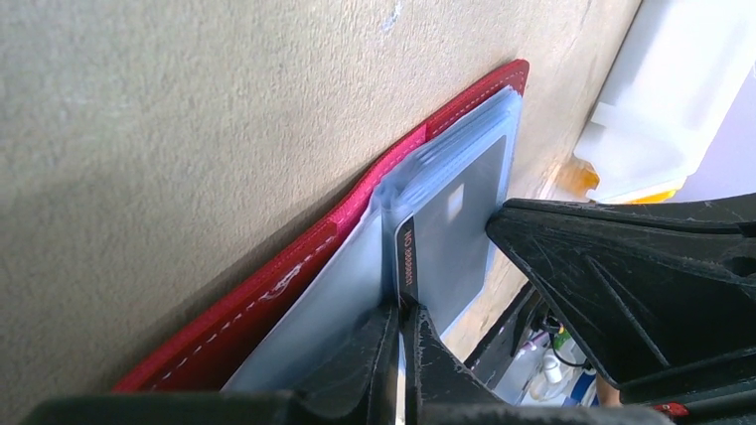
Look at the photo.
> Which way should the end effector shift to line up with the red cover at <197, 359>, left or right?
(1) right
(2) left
2
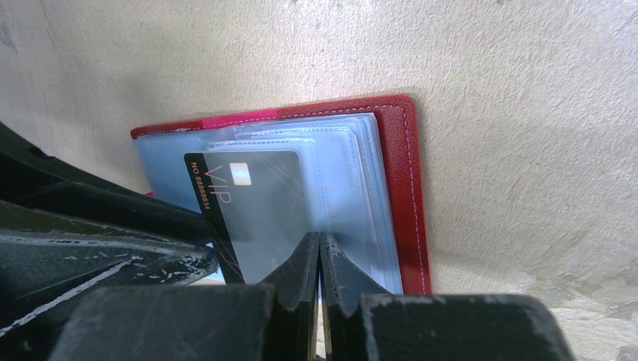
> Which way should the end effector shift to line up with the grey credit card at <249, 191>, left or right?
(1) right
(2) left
2
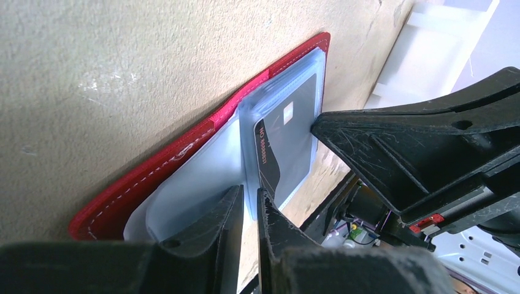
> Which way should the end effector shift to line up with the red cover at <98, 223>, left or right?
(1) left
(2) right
1
